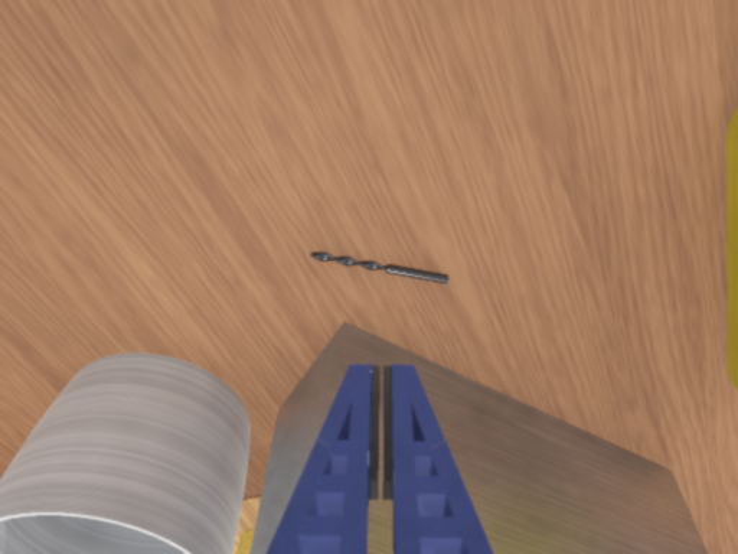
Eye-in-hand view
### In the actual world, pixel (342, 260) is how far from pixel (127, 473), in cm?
10 centimeters.

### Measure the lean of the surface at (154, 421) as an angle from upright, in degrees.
2°.

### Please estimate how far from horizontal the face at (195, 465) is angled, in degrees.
88°.

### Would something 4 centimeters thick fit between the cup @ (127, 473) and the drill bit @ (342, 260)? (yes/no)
Yes.

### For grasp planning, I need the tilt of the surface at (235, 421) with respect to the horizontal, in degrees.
84°.

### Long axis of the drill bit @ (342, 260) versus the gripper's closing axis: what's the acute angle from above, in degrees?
12°.

